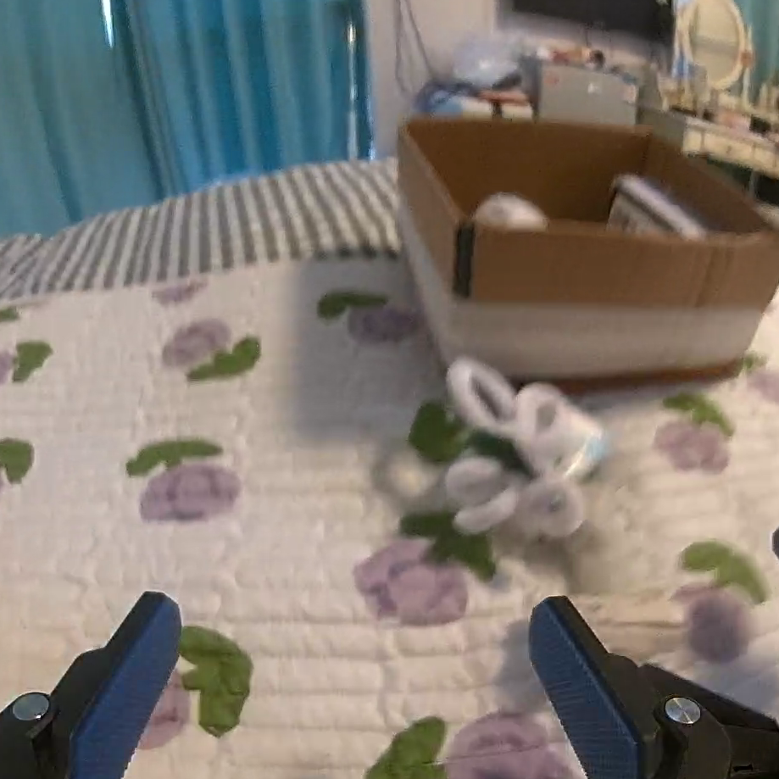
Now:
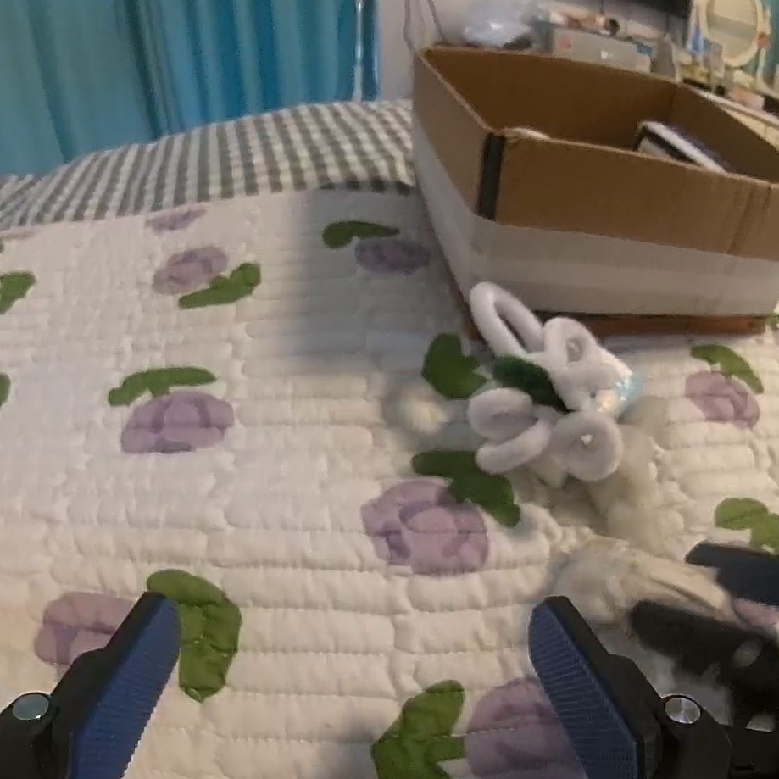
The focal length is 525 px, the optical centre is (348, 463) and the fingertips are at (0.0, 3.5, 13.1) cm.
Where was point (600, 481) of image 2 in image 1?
[566, 537]
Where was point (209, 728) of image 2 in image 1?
[226, 759]
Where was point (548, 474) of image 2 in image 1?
[524, 529]
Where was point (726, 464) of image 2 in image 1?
[692, 510]
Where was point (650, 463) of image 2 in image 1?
[617, 515]
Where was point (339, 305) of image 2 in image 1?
[333, 377]
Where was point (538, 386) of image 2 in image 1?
[508, 454]
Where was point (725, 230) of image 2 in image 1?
[690, 288]
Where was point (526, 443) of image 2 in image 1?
[498, 507]
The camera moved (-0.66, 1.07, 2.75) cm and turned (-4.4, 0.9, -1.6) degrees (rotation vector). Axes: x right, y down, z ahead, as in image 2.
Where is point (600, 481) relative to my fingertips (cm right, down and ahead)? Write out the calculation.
In image 1: (566, 537)
Lens distortion: large, but it has little effect on this depth
Without the rotation = (566, 537) rotated by (4.4, -0.9, 1.6) degrees = (553, 502)
Parallax in x = 553 - 600 = -47 px
Pixels from centre = 553 - 348 = 205 px
Depth = (focal length · move right - pixels from centre · move ahead) / parallax = (525 · (-0.66) - 205 · 2.75) / (-47) = (-346.5 - 563.75) / (-47) = -910.25 / (-47) = 19.4 cm
Right of the camera ≈ 10.1 cm
Down from the camera ≈ 0.7 cm
Offset = (right, down, depth) - fingertips = (10.1, 0.7, 19.4) - (0.0, 3.5, 13.1) = (10.1, -2.8, 6.3) cm
Between the fingers? no
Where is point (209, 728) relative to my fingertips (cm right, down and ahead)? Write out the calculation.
In image 1: (226, 759)
Lens distortion: too large to triangulate
Estimated depth ≈ 14.3 cm
Right of the camera ≈ -4.3 cm
Down from the camera ≈ 8.2 cm
Offset = (right, down, depth) - fingertips = (-4.3, 8.2, 14.3) - (0.0, 3.5, 13.1) = (-4.3, 4.7, 1.2) cm
Between the fingers? no
